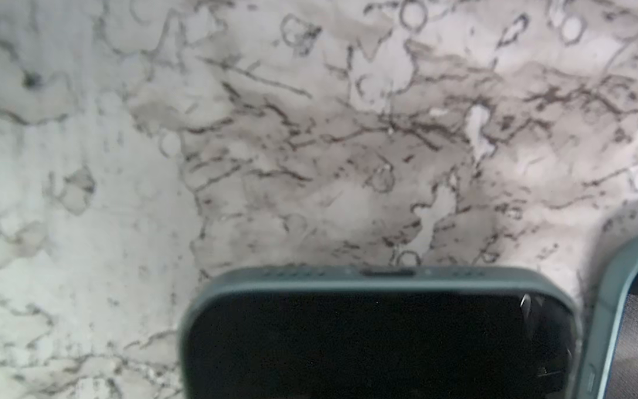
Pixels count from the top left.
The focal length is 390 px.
The point at (108, 372) — depth?
Answer:
Around 9.2 centimetres.
How far apart are the point at (217, 207) and the point at (467, 91) in real space, point to point?
Answer:
Around 5.6 centimetres.
From where this photo was taken, how far away is the point at (124, 373)?
Answer:
Around 9.2 centimetres.
What's the distance to the point at (217, 207) from the camera position?
Answer:
Around 8.5 centimetres.
